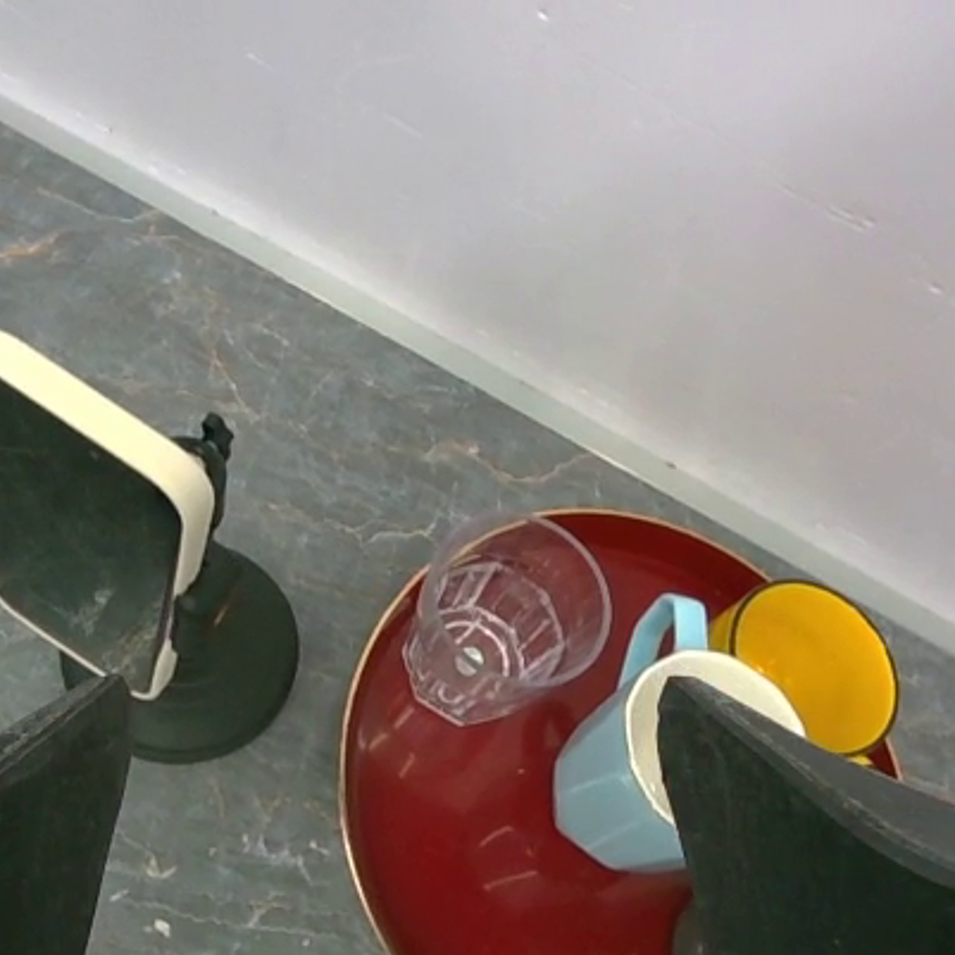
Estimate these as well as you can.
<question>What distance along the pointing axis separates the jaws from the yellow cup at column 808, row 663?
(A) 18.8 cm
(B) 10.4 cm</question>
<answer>(A)</answer>
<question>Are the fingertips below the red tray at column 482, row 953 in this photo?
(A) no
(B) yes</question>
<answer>(A)</answer>
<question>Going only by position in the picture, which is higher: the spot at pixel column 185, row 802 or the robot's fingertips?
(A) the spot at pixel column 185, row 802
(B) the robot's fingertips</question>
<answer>(B)</answer>
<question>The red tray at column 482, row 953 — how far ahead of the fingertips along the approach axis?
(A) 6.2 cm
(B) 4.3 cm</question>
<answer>(A)</answer>
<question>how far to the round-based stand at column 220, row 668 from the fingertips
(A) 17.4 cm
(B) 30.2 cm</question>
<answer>(B)</answer>
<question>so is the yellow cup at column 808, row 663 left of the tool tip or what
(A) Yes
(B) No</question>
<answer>(B)</answer>
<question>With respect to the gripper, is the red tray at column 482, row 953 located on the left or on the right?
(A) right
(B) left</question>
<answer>(A)</answer>
